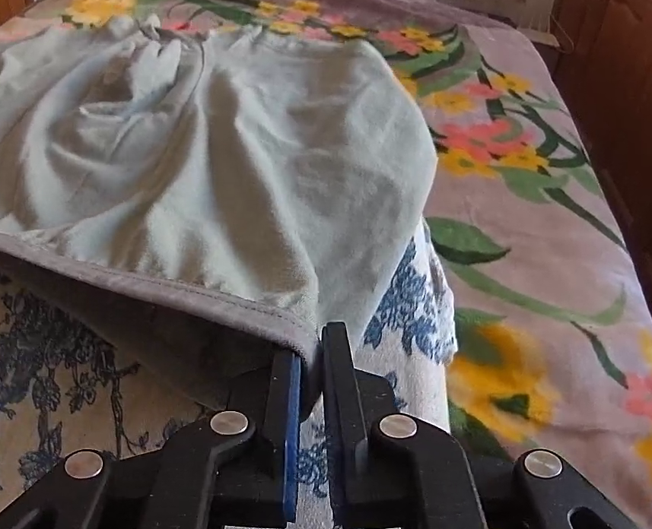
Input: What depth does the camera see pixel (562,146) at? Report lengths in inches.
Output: 30.4 inches
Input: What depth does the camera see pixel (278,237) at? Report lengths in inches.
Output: 6.7 inches
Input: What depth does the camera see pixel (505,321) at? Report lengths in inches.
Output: 19.5 inches
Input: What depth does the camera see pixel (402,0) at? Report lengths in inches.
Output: 44.4 inches
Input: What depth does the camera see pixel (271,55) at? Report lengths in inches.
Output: 11.8 inches
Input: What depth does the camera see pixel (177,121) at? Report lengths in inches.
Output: 9.1 inches
